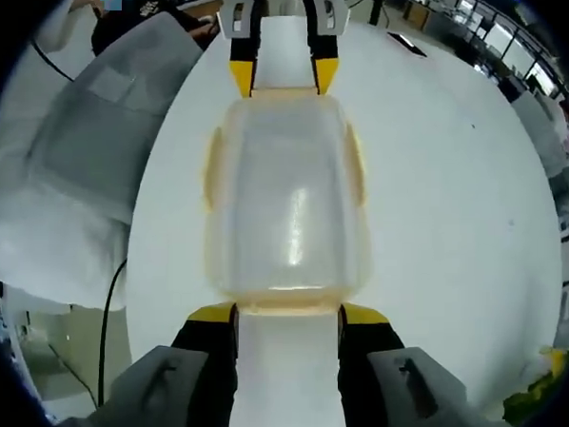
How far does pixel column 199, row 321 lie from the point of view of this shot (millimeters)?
81 mm
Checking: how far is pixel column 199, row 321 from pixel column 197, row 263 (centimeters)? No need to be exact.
12 cm
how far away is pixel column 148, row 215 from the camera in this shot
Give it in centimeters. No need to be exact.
21 cm
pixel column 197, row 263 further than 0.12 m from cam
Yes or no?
Yes
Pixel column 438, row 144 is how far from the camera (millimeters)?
230 mm
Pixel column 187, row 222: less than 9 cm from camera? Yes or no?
No
